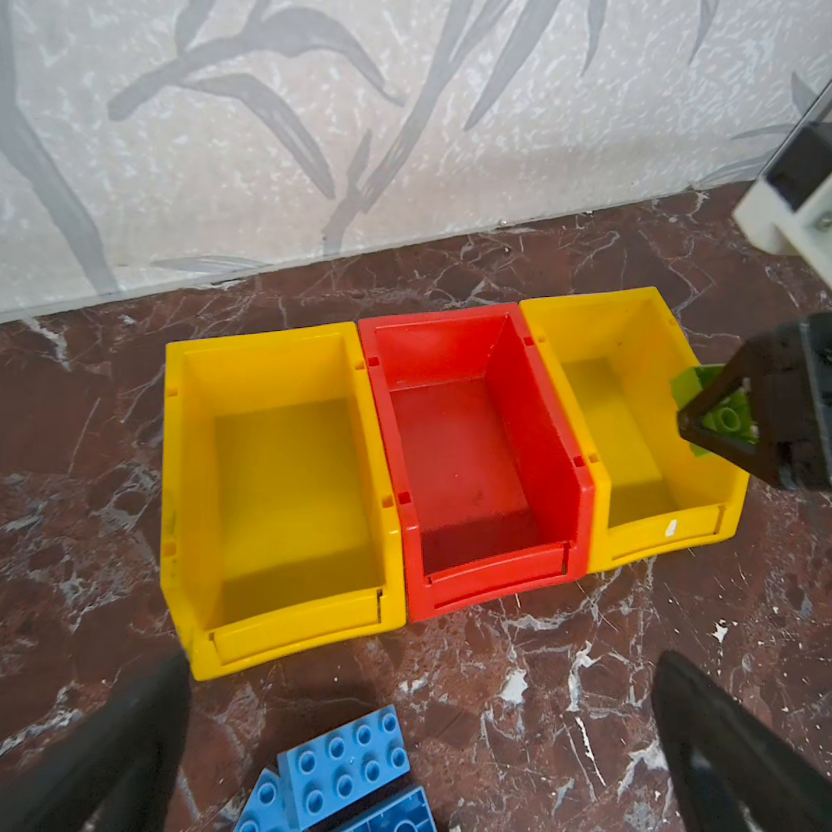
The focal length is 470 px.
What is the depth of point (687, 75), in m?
0.47
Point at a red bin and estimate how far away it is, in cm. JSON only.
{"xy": [489, 475], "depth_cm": 35.9}
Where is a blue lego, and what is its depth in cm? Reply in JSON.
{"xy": [356, 758], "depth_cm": 24.7}
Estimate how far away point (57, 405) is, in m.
0.35
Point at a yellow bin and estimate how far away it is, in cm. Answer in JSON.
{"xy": [281, 561], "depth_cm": 31.3}
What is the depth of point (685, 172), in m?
0.58
